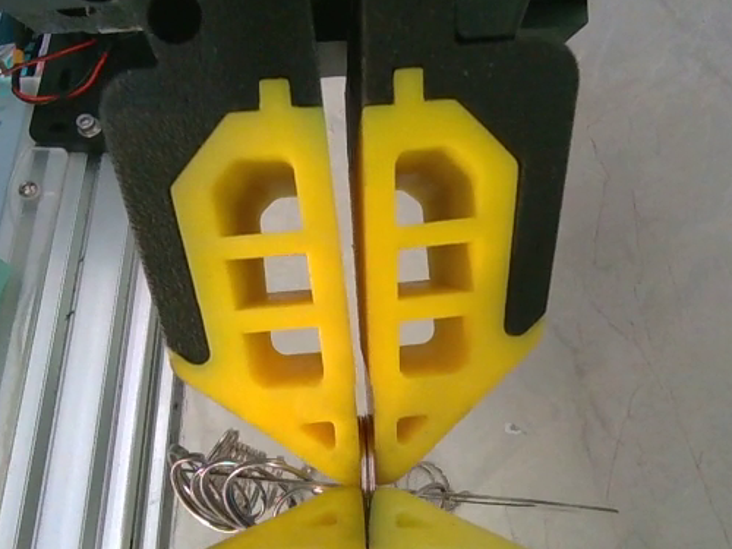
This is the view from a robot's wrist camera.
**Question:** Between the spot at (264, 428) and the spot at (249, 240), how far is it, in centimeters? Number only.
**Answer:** 3.0

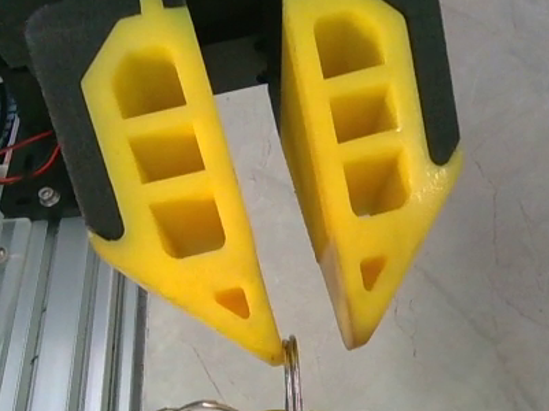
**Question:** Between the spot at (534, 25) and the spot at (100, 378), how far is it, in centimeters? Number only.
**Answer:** 44.4

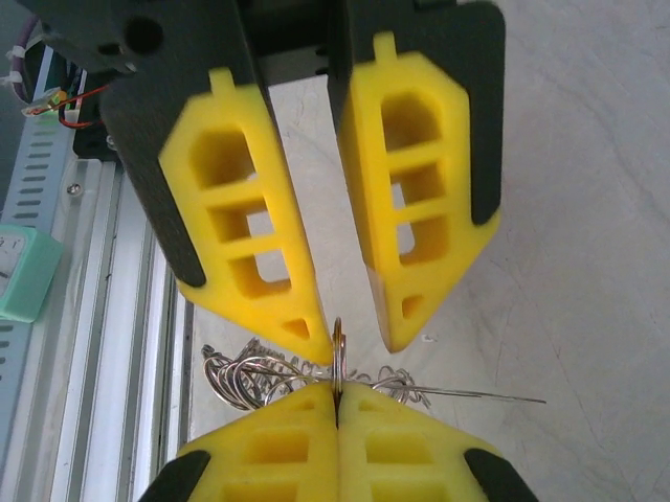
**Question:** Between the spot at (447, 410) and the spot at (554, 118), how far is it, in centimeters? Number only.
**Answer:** 27.0

